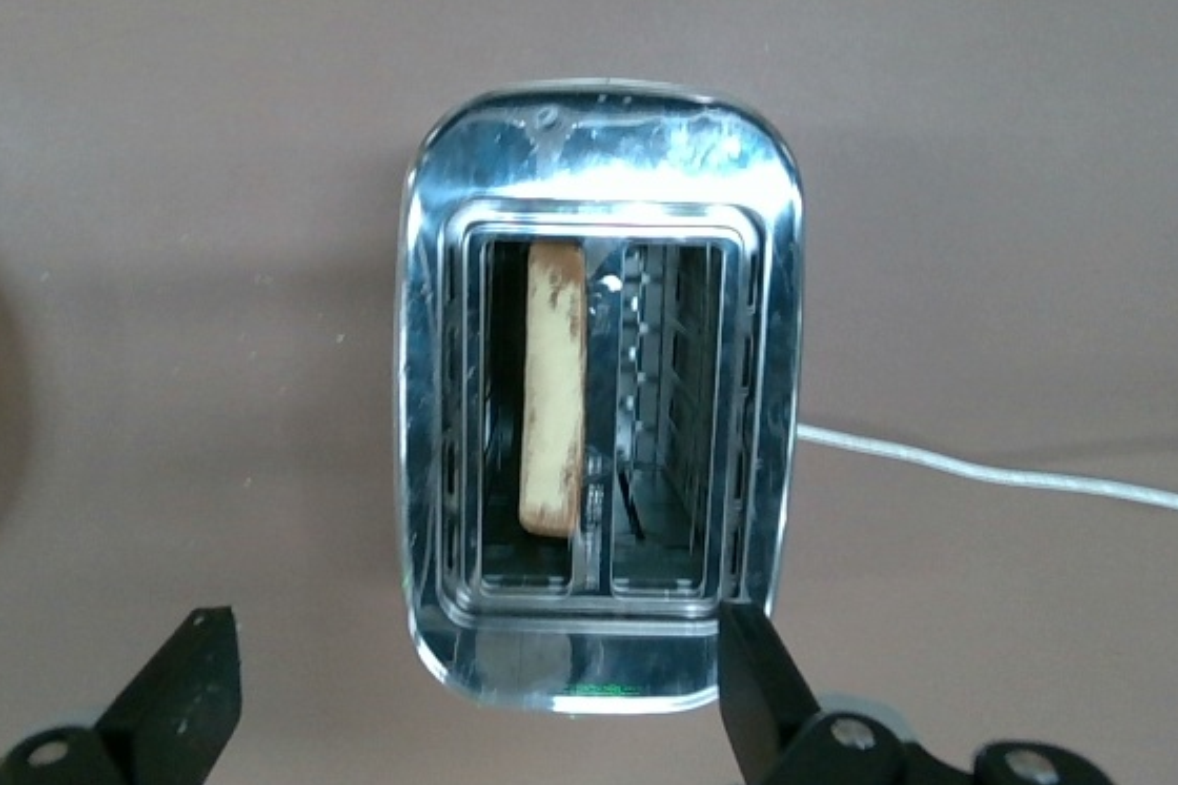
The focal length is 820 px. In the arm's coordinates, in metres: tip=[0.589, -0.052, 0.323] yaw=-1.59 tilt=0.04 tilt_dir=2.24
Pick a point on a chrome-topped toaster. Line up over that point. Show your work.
Chrome-topped toaster: pixel (590, 424)
Spot straight below the gripper: (513, 420)
Gap right in the picture ~ 0.029 m
Gap up in the picture ~ -0.001 m
Picture right, in the arm's axes = (cos(yaw), sin(yaw)) = (cos(-1.59), sin(-1.59)) = (-0.019, -1.000)
Picture up, in the arm's axes = (-sin(yaw), cos(yaw)) = (1.000, -0.019)
Move = gap right * picture right + gap up * picture up = 0.029 * (-0.019, -1.000) + (-0.001) * (1.000, -0.019) = (-0.002, -0.029) m
Goal = tip + move = (0.589, -0.052) + (-0.002, -0.029) = (0.587, -0.081) m
Length of the move = sqrt((-0.002)**2 + (-0.029)**2) = 0.029 m
Lined up before the move (within 0.02 m)? 0.029 >= 0.02, so no
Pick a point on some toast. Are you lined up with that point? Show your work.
Toast: pixel (552, 386)
Spot straight below the gripper: (513, 420)
Gap right in the picture ~ 0.015 m
Gap up in the picture ~ 0.015 m
Picture right, in the arm's axes = (cos(yaw), sin(yaw)) = (cos(-1.59), sin(-1.59)) = (-0.019, -1.000)
Picture up, in the arm's axes = (-sin(yaw), cos(yaw)) = (1.000, -0.019)
Move = gap right * picture right + gap up * picture up = 0.015 * (-0.019, -1.000) + 0.015 * (1.000, -0.019) = (0.015, -0.015) m
Goal = tip + move = (0.589, -0.052) + (0.015, -0.015) = (0.604, -0.067) m
Length of the move = sqrt(0.015**2 + (-0.015)**2) = 0.021 m
Lined up (within 0.02 m)? 0.021 >= 0.02, so no
